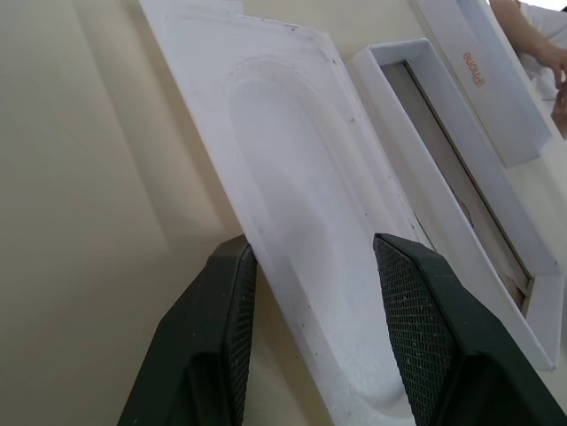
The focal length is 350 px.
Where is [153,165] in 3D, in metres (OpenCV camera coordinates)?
(-0.037, -0.013, 0.099)

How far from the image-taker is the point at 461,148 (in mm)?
246

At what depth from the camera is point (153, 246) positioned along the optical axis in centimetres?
9.0

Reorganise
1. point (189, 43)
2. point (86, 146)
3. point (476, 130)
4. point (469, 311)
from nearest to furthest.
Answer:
point (469, 311) < point (86, 146) < point (189, 43) < point (476, 130)

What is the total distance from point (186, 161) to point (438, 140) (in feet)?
0.643

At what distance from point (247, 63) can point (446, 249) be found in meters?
0.141

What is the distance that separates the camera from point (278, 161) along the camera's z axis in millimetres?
131

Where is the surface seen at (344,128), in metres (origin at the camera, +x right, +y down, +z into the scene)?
(0.029, -0.039, 0.163)

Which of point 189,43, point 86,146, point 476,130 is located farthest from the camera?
point 476,130

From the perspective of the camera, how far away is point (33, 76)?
8.9cm

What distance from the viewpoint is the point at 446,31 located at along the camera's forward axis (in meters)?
0.310

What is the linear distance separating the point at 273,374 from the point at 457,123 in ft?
0.740

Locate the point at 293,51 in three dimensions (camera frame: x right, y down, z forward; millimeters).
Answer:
(5, -73, 158)

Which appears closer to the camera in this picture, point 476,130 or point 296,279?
point 296,279

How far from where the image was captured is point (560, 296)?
0.725 feet

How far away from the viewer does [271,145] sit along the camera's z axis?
0.132 m

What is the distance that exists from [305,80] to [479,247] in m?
0.124

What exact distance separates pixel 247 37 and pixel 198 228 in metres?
0.087

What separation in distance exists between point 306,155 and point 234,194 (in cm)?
5.1

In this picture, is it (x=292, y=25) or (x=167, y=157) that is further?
(x=292, y=25)

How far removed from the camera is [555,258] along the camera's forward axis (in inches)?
9.58

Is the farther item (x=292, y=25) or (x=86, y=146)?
(x=292, y=25)

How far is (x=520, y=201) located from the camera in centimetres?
23.7
